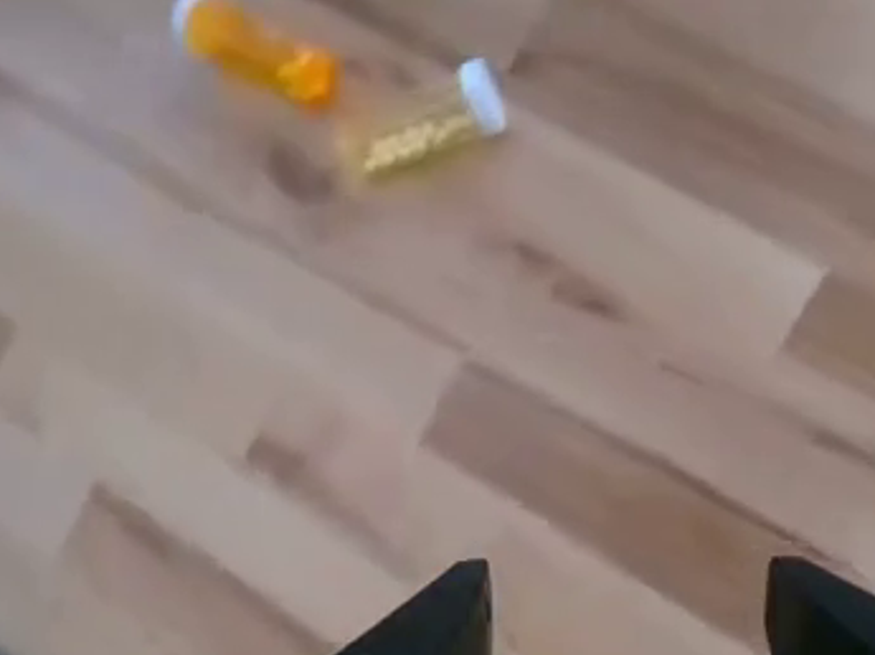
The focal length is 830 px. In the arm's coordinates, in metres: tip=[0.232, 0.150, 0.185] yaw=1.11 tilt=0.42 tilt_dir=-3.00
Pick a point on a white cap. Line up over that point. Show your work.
White cap: at (483, 97)
Where the gripper would land: (726, 491)
Offset right in the picture ≈ -0.087 m
Offset up in the picture ≈ 0.143 m
Picture right, in the arm's axes = (cos(yaw), sin(yaw)) = (cos(1.11), sin(1.11)) = (0.445, 0.896)
Picture up, in the arm's axes = (-sin(yaw), cos(yaw)) = (-0.896, 0.445)
Move = offset right * picture right + offset up * picture up = -0.087 * (0.445, 0.896) + 0.143 * (-0.896, 0.445) = (-0.167, -0.014) m
Goal = tip + move = (0.232, 0.150) + (-0.167, -0.014) = (0.065, 0.136) m
Distance to move = sqrt((-0.167)^2 + (-0.014)^2) = 0.168 m
Already lined up (within 0.02 m)? 0.168 >= 0.02, so no
